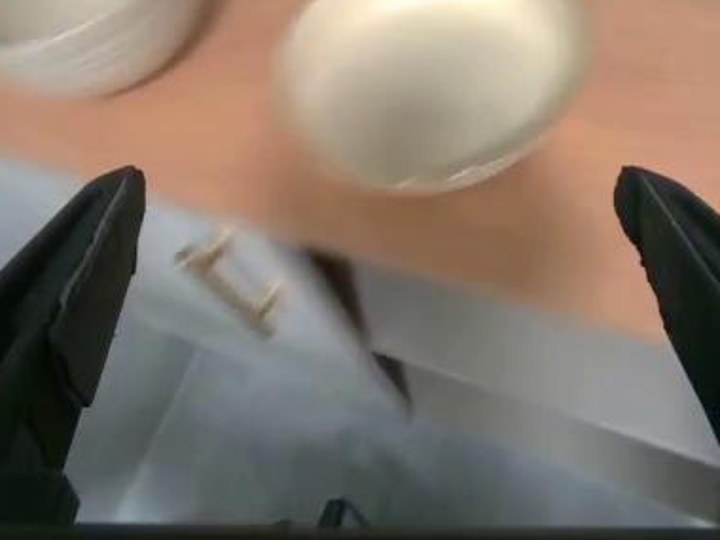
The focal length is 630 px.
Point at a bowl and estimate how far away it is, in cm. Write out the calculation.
Pixel: (431, 59)
Opposite edges: (277, 68), (584, 68)
Size in the image = 584 - 277 = 307 px
Real size ≈ 14.6 cm
Distance = focal length * real size / size in the image = 630 * 14.6 / 307 = 30.0 cm
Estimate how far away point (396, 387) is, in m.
0.794
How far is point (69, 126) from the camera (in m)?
0.356
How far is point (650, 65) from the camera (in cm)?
27.8
